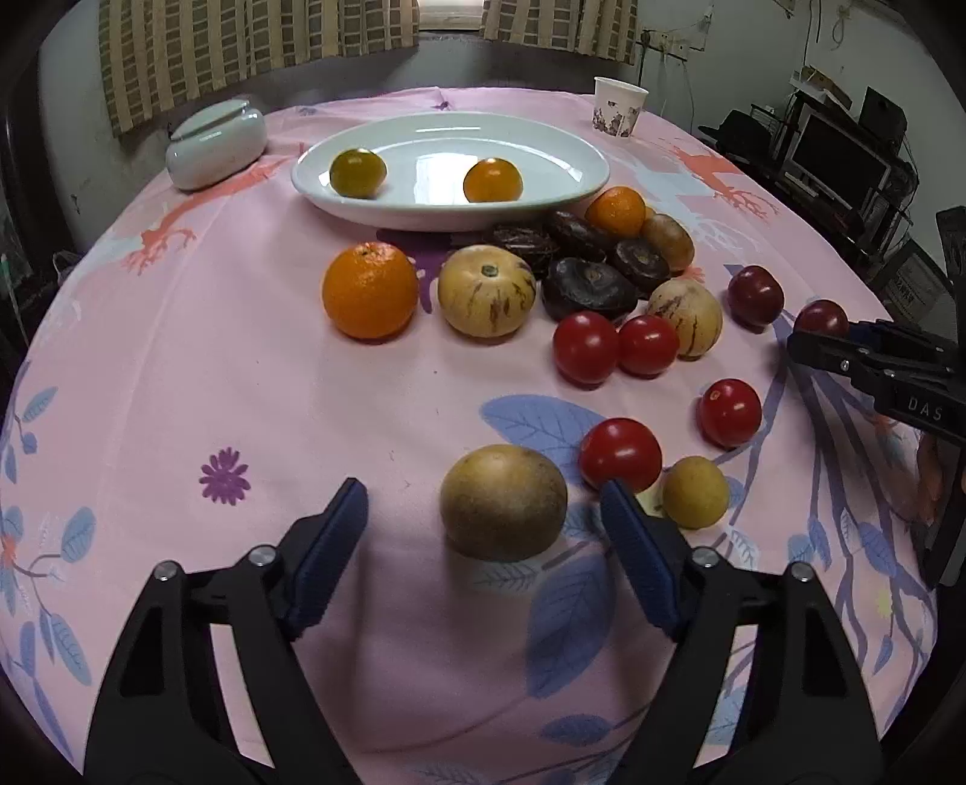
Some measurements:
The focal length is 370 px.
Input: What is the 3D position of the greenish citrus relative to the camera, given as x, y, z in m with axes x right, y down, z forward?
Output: (-0.090, -0.149, 0.224)
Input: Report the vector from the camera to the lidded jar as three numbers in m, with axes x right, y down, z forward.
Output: (-0.300, -0.270, 0.265)
